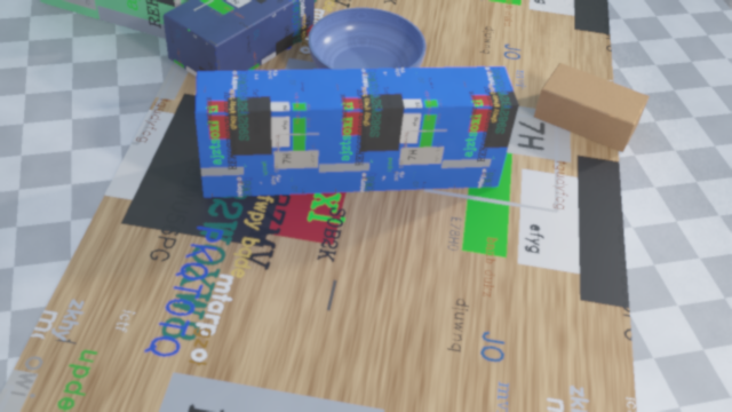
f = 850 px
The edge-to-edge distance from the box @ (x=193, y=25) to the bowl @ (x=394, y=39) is 0.6 in.
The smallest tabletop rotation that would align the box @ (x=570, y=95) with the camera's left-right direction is 29°.
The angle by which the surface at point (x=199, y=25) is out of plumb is 90°.
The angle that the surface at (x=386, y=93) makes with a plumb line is 90°.
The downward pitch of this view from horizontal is 47°.
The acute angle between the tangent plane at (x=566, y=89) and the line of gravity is 90°.
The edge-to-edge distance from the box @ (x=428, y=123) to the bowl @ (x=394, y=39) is 1.9 in.
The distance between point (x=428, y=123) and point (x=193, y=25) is 7.5 in.
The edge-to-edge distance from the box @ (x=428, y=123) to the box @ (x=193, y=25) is 2.6 in.
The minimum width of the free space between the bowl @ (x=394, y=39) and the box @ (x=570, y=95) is 3.4 in.
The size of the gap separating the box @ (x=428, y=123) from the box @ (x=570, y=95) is 2.0 in.
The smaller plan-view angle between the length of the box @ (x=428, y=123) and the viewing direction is 79°.
